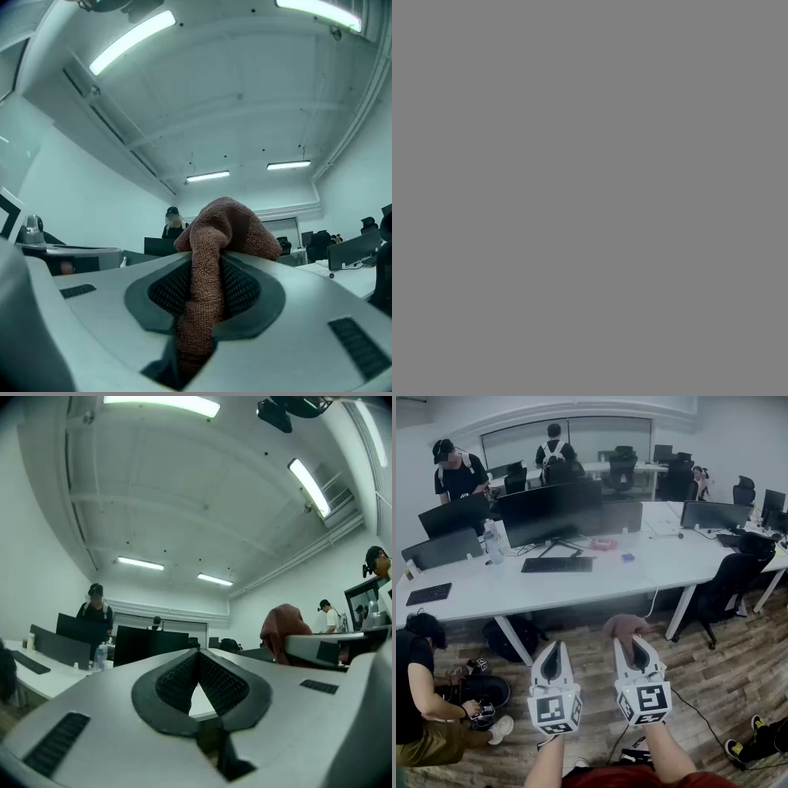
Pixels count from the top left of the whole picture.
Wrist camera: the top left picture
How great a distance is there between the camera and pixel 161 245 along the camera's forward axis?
4.819 feet

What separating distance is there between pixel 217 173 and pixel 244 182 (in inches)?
58.24

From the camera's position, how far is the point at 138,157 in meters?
3.315

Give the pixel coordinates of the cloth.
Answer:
(213, 263)

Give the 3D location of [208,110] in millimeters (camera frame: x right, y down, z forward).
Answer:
(218, -1708, 2075)

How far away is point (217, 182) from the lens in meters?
4.302

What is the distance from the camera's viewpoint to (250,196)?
12.398ft

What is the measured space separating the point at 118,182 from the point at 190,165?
2.081m

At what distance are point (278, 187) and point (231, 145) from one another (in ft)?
7.156

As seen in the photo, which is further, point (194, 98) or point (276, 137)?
point (276, 137)

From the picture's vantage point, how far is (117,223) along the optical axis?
233.2 cm

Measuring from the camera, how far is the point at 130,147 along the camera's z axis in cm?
287.7

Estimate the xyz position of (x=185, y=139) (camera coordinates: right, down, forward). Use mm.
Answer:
(-284, -1392, 2823)

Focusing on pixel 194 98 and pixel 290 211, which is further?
pixel 290 211

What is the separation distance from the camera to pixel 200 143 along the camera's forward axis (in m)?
2.884

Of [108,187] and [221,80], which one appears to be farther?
[108,187]

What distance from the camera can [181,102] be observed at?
1.966 m

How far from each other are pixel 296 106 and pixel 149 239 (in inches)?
134.27
